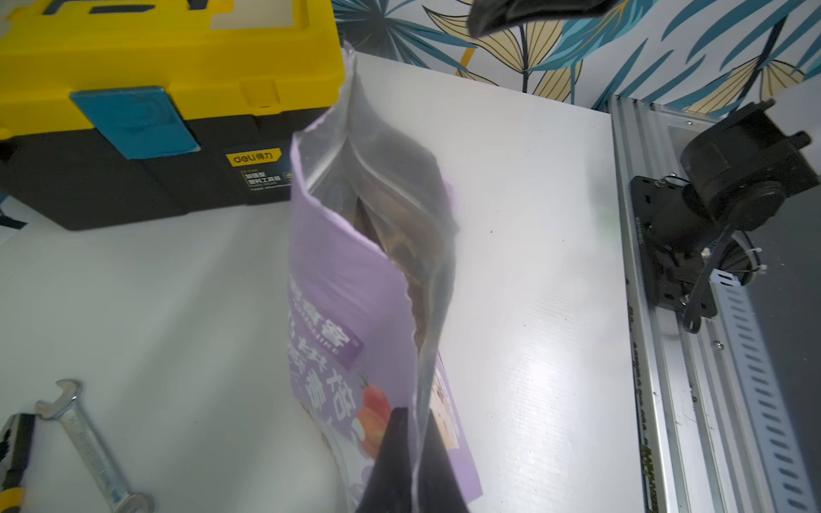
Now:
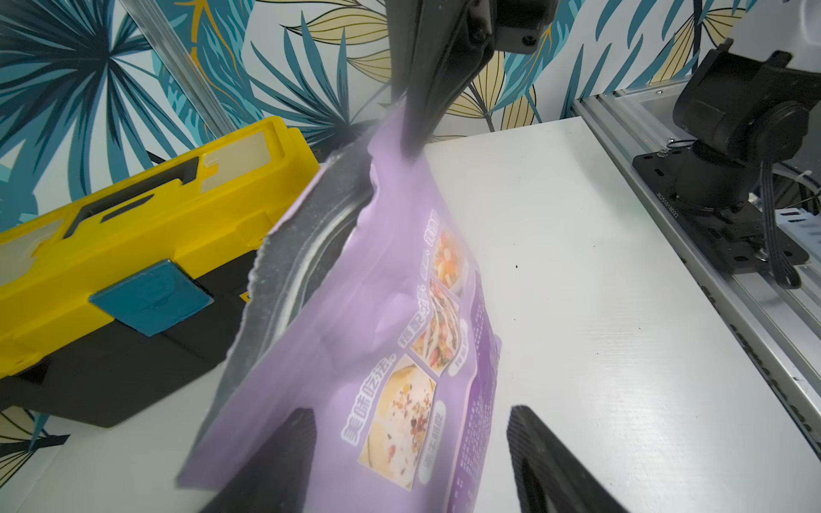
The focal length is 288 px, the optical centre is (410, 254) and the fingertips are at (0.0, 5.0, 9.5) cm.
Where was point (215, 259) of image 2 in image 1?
[211, 108]
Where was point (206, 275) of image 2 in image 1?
[198, 121]
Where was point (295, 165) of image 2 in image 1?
[318, 42]
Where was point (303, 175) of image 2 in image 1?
[324, 55]
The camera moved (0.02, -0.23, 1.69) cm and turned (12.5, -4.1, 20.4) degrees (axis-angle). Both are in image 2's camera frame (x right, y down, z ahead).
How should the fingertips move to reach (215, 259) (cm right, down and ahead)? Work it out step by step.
Same point in image 1: (211, 108)
Lens distortion: small, but non-square pixels can throw off triangulation
Estimated depth ≈ 25.9 cm
Right of the camera = (x - centre x) * depth / focal length = (215 - 410) * 25.9 / 288 = -17.5 cm
Down from the camera = (y - centre y) * depth / focal length = (259 - 254) * 25.9 / 288 = 0.4 cm
From the fingertips = (right, down, depth) - fingertips = (-17.5, 0.4, 25.9) - (0.0, 5.0, 9.5) = (-17.5, -4.6, 16.4) cm
Between the fingers? no
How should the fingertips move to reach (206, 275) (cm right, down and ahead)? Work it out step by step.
Same point in image 1: (198, 121)
Lens distortion: small, but non-square pixels can throw off triangulation
Estimated depth ≈ 26.5 cm
Right of the camera = (x - centre x) * depth / focal length = (206 - 410) * 26.5 / 288 = -18.8 cm
Down from the camera = (y - centre y) * depth / focal length = (275 - 254) * 26.5 / 288 = 1.9 cm
From the fingertips = (right, down, depth) - fingertips = (-18.8, 1.9, 26.5) - (0.0, 5.0, 9.5) = (-18.8, -3.1, 17.0) cm
Between the fingers? no
